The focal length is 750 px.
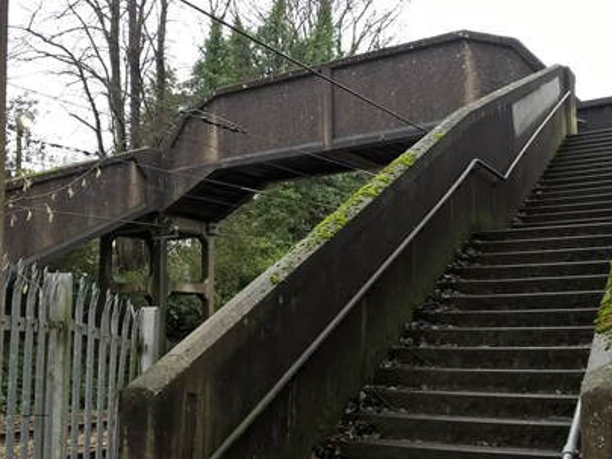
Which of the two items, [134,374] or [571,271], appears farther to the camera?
[571,271]

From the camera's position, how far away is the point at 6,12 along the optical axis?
2840 millimetres

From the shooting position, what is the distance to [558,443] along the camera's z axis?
5085 mm

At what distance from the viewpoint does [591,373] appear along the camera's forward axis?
3820mm

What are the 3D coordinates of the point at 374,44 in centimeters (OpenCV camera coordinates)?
(299, -804, 3269)

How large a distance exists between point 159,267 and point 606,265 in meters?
11.5

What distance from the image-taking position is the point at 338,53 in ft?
99.1

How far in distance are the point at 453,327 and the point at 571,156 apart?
767 centimetres

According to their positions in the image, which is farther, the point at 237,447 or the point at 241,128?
the point at 241,128

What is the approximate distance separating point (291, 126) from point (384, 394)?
9079mm

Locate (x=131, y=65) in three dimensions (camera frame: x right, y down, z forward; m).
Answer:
(-5.97, -5.58, 25.34)

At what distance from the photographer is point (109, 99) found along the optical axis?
2489cm

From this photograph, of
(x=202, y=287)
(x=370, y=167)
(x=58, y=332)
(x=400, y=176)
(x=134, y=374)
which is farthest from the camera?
(x=202, y=287)

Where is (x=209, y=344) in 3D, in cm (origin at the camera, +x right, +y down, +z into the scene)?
(-57, 68, 443)

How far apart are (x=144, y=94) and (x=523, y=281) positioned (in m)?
20.9

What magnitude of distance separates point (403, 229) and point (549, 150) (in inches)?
282

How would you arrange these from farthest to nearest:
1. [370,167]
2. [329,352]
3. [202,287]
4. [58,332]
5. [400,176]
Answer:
[202,287]
[370,167]
[400,176]
[329,352]
[58,332]

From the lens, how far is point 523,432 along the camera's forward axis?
5198 mm

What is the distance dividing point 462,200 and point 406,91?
4.75 meters

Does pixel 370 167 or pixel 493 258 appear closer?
pixel 493 258

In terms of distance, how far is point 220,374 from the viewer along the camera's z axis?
177 inches

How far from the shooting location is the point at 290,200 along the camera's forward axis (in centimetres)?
2548

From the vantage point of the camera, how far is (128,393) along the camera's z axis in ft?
13.3
